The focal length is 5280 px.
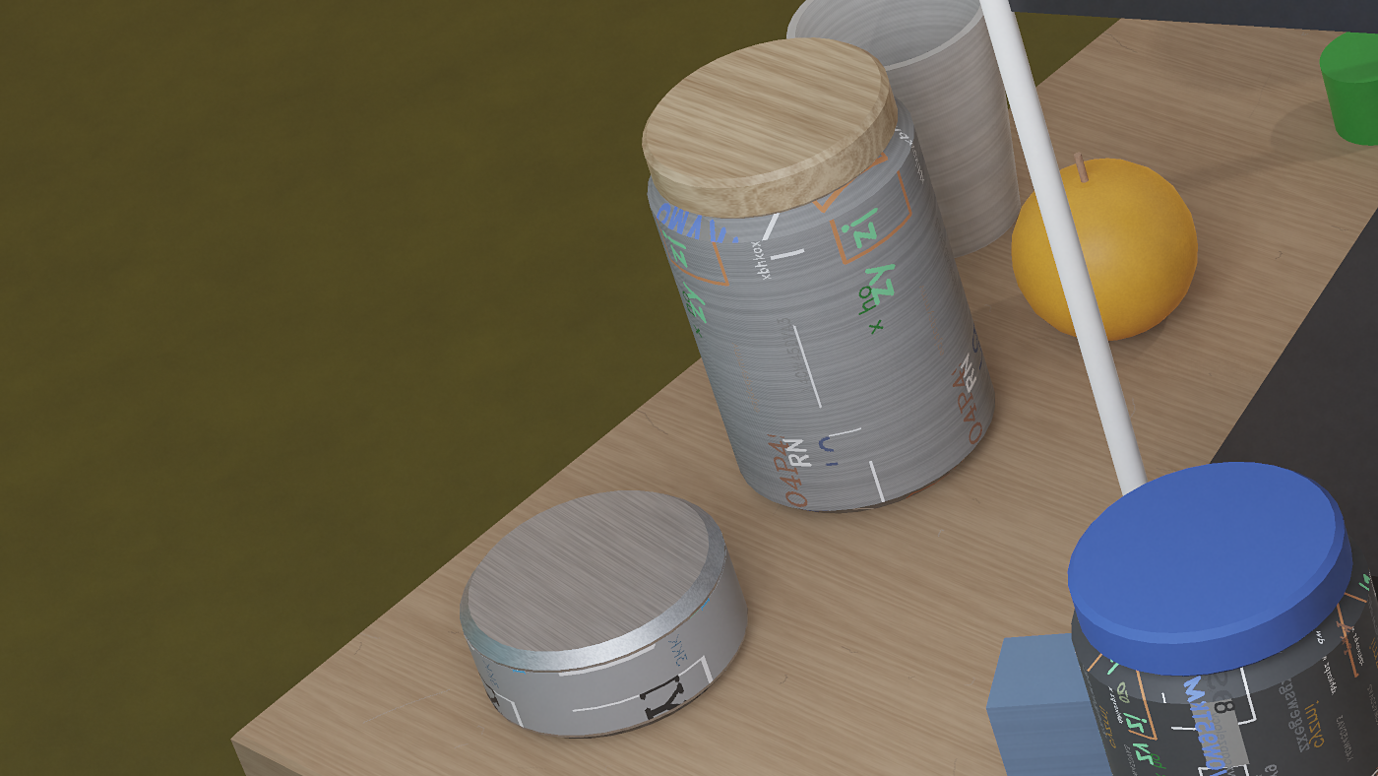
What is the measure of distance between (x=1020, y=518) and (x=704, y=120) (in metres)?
0.158

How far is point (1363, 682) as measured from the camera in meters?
1.402

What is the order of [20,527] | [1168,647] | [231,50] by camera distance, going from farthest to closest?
[231,50], [20,527], [1168,647]

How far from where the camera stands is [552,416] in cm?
302.7

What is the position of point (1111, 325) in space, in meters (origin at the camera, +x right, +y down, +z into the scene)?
(0.134, -0.020, 1.676)

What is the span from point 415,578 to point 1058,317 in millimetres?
1291

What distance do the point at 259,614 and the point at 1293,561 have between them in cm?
161.2

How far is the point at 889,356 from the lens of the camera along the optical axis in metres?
1.627

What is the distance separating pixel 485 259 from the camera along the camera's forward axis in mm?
3180

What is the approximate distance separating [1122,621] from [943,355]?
265 mm

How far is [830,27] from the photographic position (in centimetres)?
176.2

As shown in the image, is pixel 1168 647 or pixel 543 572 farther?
pixel 543 572

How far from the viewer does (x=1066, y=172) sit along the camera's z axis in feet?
5.532

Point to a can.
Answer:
(603, 614)

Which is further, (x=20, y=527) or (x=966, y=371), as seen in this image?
(x=20, y=527)

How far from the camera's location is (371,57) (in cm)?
341.2

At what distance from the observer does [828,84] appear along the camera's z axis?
1619 millimetres

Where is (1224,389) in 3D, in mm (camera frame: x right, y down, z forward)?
(169, 0, 1662)
